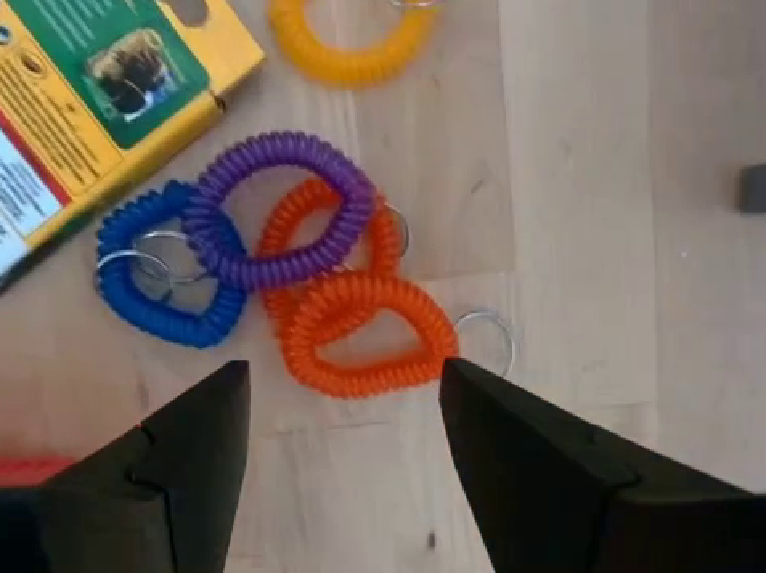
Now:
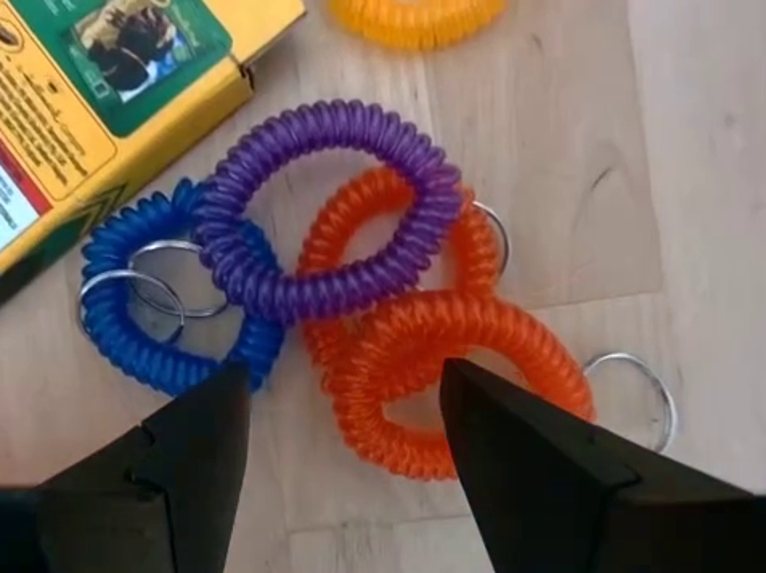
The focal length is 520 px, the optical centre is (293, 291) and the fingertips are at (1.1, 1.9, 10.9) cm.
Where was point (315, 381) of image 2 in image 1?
[268, 329]
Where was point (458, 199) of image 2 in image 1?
[372, 206]
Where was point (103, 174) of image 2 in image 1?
[112, 176]
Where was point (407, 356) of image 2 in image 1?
[333, 315]
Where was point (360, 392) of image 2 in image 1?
[300, 339]
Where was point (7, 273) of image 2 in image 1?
[37, 249]
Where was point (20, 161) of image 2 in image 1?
[45, 164]
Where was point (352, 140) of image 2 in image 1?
[297, 161]
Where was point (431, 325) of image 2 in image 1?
[349, 295]
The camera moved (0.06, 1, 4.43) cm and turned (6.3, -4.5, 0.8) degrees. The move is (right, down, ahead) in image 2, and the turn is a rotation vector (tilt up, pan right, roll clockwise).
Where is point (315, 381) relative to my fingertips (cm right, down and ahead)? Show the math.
Same point in image 1: (268, 329)
Lens distortion: small
With the camera's turn undone = (268, 329) rotated by (-6.3, 4.5, -0.8) degrees = (310, 387)
Disparity in y = 387 - 381 = 6 px, too small to triangulate
Depth by eye ≈ 12.1 cm
Right of the camera = (x - centre x) · depth / focal length = (315 - 293) · 12.1 / 520 = 0.5 cm
Down from the camera = (y - centre y) · depth / focal length = (381 - 291) · 12.1 / 520 = 2.1 cm
Offset = (right, down, depth) - fingertips = (0.5, 2.1, 12.1) - (1.1, 1.9, 10.9) = (-0.6, 0.2, 1.2) cm
Between the fingers? maybe
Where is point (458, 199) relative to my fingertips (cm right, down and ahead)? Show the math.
Same point in image 1: (372, 206)
Lens distortion: small
With the camera's turn undone = (372, 206) rotated by (-6.3, 4.5, -0.8) degrees = (412, 262)
Disparity in y = 262 - 199 = 63 px
Pixels from centre = 262 - 291 = -29 px
Depth = (focal length · move down - pixels from centre · move ahead) / disparity = (520 · 1 - (-29) · 4.43) / 63 = (520 - (-128.47)) / 63 = 648.47 / 63 = 10.3 cm
Right of the camera = (x - centre x) · depth / focal length = (458 - 293) · 10.3 / 520 = 3.3 cm
Down from the camera = (y - centre y) · depth / focal length = (199 - 291) · 10.3 / 520 = -1.8 cm
Offset = (right, down, depth) - fingertips = (3.3, -1.8, 10.3) - (1.1, 1.9, 10.9) = (2.2, -3.7, -0.6) cm
Between the fingers? no
